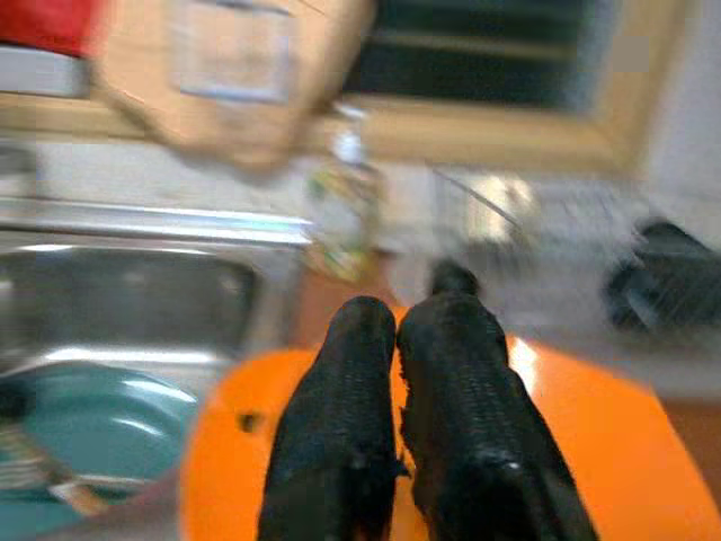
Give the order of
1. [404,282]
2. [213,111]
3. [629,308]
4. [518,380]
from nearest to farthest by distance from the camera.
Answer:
[518,380] → [629,308] → [404,282] → [213,111]

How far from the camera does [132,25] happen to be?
53.8 cm

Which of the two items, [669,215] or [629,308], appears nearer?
[629,308]

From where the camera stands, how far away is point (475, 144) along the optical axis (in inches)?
24.03

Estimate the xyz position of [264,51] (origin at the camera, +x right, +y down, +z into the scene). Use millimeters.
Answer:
(-110, -247, 517)

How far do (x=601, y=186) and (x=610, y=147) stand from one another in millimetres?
60

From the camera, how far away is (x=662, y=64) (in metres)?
0.586

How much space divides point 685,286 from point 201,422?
1.323ft

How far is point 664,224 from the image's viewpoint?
19.35 inches

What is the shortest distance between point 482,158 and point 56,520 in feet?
1.932

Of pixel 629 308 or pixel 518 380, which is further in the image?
pixel 629 308

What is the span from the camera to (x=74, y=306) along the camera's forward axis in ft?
1.820

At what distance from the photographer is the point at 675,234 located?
1.564 ft

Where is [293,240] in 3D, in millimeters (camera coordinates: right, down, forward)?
(-88, -34, 595)

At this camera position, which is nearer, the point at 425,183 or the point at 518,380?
the point at 518,380

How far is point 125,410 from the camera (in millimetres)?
439

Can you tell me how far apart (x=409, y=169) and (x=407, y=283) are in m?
0.197

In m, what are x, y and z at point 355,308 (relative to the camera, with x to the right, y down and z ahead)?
(-0.001, 0.009, 0.093)

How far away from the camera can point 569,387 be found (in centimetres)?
26.1

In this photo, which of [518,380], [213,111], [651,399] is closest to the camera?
[518,380]

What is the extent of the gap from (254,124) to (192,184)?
0.410 ft

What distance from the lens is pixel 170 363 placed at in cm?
55.7

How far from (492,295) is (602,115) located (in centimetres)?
38.8
